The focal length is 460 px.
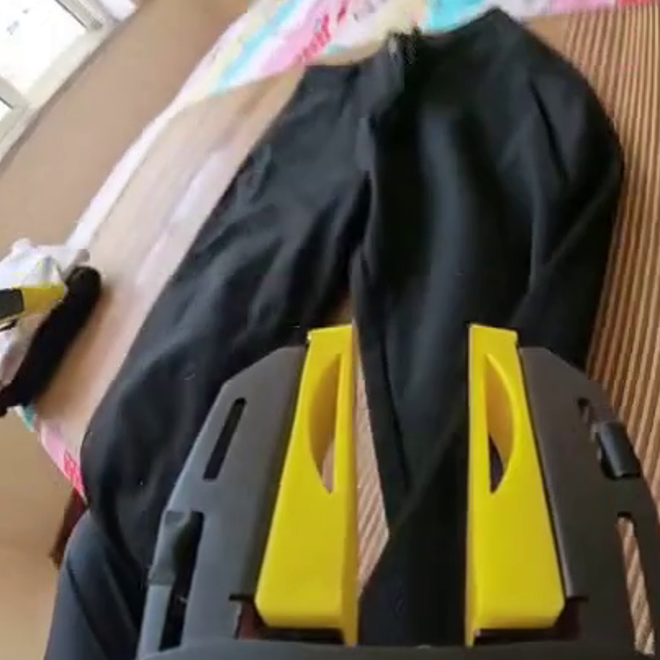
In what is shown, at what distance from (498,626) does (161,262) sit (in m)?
0.694

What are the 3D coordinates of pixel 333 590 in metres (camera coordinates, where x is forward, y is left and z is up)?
(0.061, 0.001, -0.038)

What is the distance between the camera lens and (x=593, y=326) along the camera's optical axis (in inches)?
10.50

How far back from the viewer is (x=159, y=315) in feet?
1.885

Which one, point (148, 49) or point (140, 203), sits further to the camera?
point (148, 49)

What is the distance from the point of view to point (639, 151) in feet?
1.001

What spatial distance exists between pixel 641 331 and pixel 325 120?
18.57 inches

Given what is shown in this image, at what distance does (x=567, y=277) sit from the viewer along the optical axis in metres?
0.270

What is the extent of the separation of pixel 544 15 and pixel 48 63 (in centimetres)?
159.8

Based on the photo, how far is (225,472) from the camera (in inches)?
3.19

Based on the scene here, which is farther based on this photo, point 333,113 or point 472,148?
point 333,113

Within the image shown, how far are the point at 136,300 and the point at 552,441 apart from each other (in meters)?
0.677

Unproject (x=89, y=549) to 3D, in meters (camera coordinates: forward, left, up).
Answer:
(0.467, 0.290, -0.248)

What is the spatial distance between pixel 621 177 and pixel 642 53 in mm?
198

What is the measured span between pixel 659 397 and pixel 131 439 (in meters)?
0.466

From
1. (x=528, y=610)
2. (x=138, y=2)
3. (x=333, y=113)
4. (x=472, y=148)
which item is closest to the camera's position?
(x=528, y=610)

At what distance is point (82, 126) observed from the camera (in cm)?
131.3

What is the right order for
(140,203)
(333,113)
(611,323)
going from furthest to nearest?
(140,203) > (333,113) > (611,323)

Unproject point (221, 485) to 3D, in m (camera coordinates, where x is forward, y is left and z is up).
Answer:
(0.079, 0.020, -0.027)

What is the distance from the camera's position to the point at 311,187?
50.0cm

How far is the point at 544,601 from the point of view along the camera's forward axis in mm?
54

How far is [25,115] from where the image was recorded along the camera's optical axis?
1232 mm
